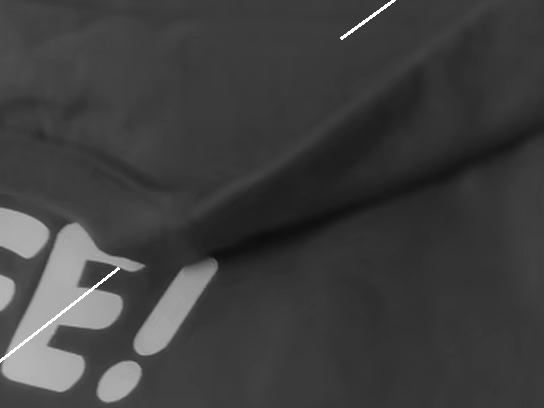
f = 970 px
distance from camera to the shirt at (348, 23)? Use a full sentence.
The shirt at (348, 23) is at a depth of 12.5 inches.

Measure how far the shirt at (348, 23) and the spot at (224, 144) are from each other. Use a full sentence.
The shirt at (348, 23) and the spot at (224, 144) are 2.3 inches apart.

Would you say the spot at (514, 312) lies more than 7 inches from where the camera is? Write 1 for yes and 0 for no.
1

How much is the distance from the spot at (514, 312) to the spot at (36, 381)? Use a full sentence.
The distance separating the spot at (514, 312) and the spot at (36, 381) is roughly 5.5 inches.

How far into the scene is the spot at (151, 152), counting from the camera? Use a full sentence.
The distance between the lens and the spot at (151, 152) is 12.6 inches.

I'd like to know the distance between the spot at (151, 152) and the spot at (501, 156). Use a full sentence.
Between the spot at (151, 152) and the spot at (501, 156), the distance is 4.5 inches.

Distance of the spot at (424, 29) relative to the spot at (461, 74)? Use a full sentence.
The vector from the spot at (461, 74) to the spot at (424, 29) has a length of 1.3 inches.

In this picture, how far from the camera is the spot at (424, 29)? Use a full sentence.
The distance between the camera and the spot at (424, 29) comes out to 12.0 inches.

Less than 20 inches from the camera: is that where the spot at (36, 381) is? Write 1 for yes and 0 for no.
1

